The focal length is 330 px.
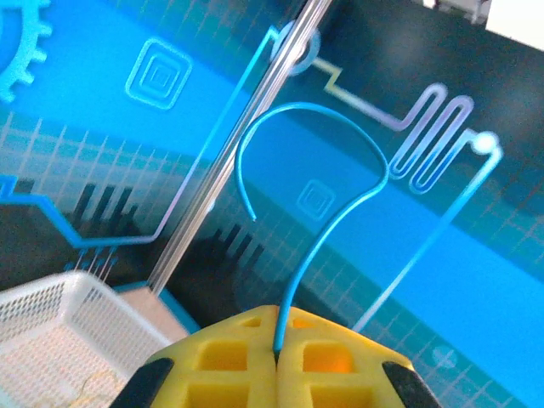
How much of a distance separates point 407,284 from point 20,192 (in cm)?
72.5

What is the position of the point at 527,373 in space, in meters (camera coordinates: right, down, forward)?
(0.448, 0.298, 0.575)

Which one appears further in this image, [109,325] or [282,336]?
[109,325]

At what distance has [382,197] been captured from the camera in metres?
0.694

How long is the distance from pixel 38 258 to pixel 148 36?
0.470 metres

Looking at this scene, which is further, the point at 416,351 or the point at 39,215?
the point at 416,351

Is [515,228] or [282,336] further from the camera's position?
[515,228]

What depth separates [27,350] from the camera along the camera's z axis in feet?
1.940

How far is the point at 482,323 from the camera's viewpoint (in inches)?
23.90

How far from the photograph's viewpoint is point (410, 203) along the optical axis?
66.9 cm

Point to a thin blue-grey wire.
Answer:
(306, 105)

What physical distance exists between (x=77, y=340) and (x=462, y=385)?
75.7 centimetres

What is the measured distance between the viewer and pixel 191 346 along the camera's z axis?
68 mm

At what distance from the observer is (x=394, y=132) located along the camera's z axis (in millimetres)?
685

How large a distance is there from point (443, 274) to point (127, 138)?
2.177ft

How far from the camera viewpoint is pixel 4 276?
609 mm

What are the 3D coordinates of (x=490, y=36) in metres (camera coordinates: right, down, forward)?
(0.405, -0.311, 0.607)

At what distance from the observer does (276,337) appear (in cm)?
7.2
